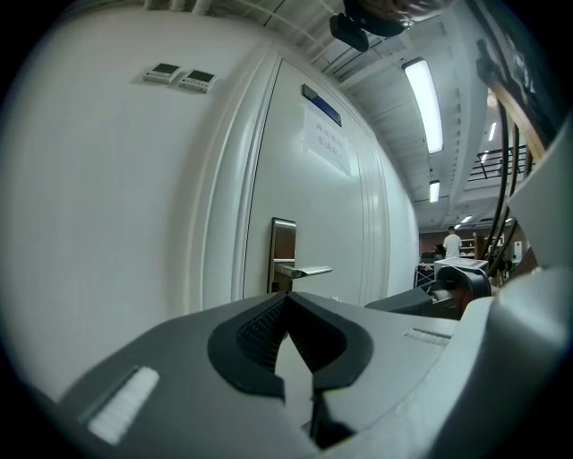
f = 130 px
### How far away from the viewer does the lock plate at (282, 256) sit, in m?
Around 0.322 m

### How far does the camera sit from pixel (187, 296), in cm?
Around 19.4 cm

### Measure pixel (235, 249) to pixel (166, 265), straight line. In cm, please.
Around 13.0 cm

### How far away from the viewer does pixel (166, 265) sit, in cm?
Around 18.6 cm

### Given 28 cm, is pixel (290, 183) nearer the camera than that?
No

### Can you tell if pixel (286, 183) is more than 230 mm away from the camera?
Yes

